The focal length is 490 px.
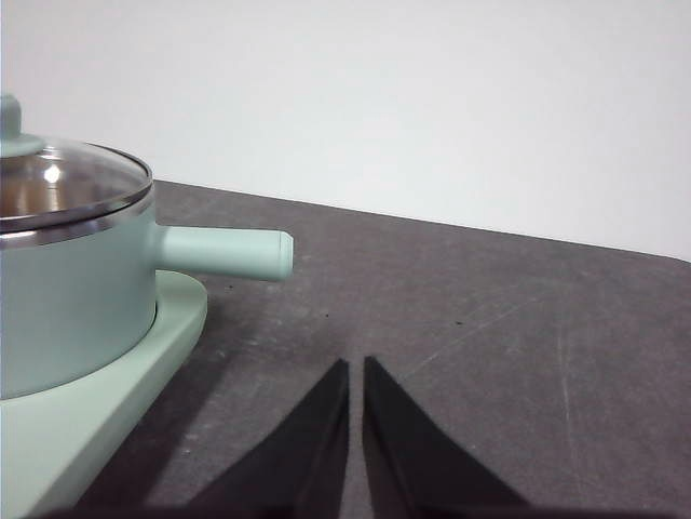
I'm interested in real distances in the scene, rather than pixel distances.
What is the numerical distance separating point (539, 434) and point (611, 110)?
48.4cm

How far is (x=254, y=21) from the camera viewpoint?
665mm

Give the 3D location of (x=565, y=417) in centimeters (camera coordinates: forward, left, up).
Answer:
(36.5, -15.8, -11.9)

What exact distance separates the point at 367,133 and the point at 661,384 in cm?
47.4

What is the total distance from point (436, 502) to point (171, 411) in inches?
11.59

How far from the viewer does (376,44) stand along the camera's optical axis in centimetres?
65.6

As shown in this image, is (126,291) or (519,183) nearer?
(126,291)

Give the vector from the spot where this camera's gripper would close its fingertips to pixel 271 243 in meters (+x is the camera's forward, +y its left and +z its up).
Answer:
(0.170, 0.051, 0.038)

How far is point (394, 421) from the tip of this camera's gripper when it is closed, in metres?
0.04

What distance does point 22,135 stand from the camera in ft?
0.85

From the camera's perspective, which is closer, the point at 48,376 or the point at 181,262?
the point at 48,376

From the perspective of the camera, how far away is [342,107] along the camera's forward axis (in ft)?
2.28

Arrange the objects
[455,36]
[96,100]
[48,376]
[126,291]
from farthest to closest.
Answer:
[96,100], [455,36], [126,291], [48,376]

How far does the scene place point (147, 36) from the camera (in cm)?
69.2

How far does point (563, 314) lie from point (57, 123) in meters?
0.77

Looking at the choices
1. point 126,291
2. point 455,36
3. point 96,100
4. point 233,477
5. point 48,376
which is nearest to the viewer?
point 233,477

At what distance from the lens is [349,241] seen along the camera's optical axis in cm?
63.2

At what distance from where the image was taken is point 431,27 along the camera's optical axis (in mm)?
638

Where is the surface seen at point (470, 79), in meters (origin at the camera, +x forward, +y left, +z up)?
(0.655, -0.156, 0.239)

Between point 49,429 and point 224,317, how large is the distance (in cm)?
21.0

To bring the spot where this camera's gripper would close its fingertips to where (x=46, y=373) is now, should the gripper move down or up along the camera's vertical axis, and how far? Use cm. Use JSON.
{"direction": "down", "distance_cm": 2.8}

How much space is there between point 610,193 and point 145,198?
63.4 cm

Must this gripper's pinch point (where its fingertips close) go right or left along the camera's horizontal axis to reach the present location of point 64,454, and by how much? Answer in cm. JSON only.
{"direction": "left", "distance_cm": 12.8}

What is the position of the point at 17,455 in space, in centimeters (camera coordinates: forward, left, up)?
(21.0, 14.5, -8.5)

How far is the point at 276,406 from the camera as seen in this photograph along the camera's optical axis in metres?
0.34

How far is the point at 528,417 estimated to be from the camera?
36.1cm

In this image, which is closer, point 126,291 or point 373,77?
point 126,291
